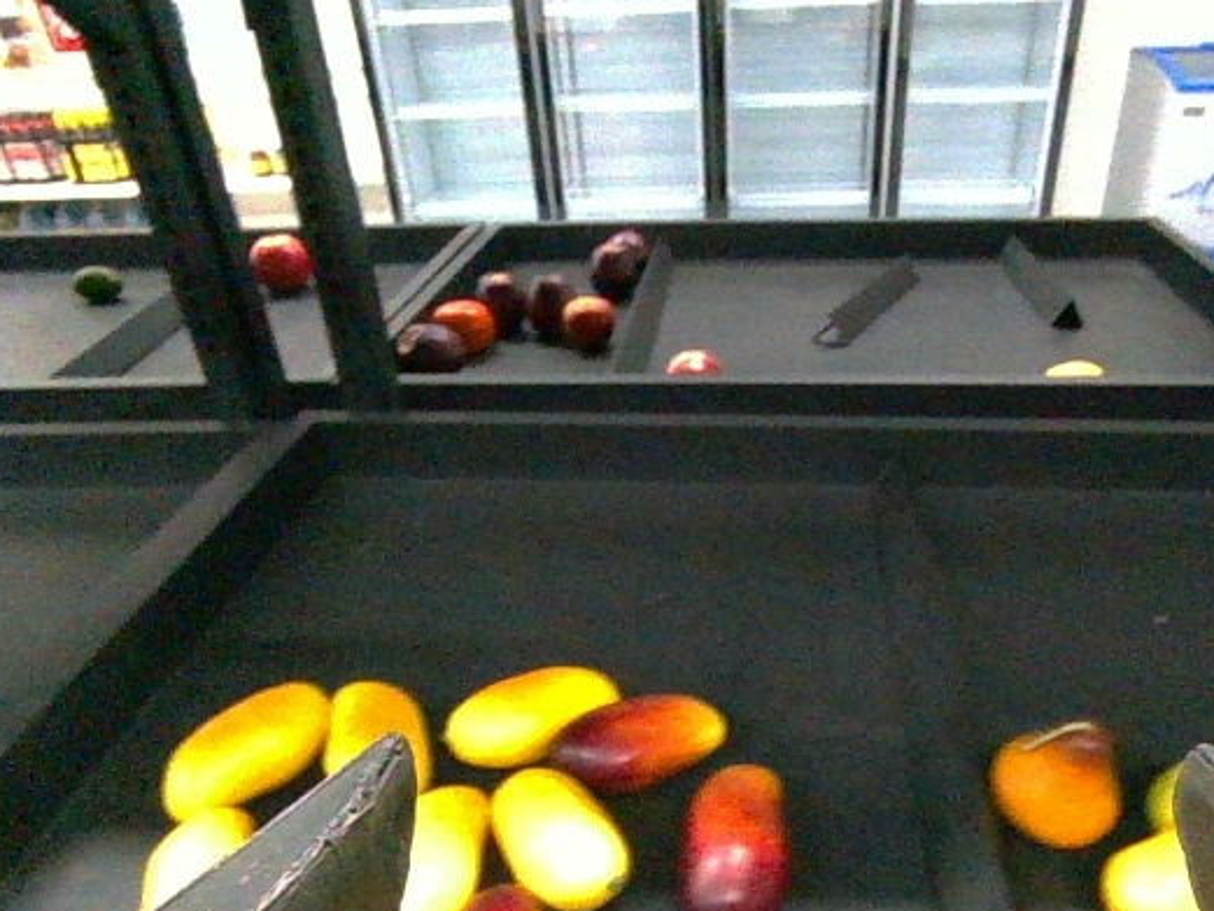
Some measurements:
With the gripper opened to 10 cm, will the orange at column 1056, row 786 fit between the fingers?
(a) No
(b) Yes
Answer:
(b) Yes
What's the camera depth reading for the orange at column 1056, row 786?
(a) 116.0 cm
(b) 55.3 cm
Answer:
(b) 55.3 cm
